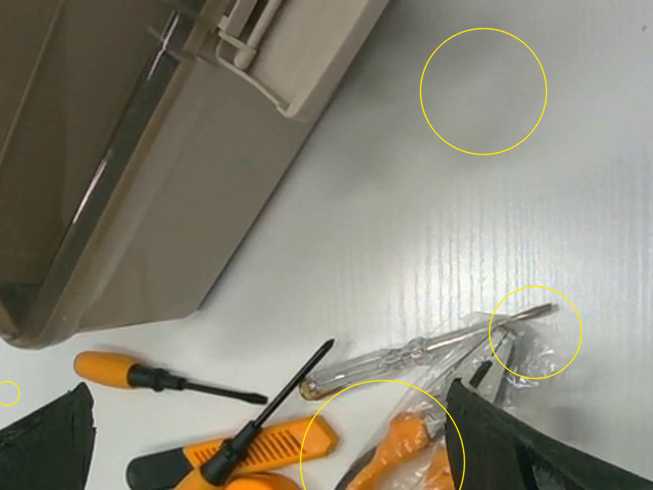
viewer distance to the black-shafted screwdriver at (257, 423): 33 centimeters
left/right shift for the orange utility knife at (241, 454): 2 centimeters left
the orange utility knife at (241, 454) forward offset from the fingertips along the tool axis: 8 centimeters
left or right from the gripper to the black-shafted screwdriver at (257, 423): left
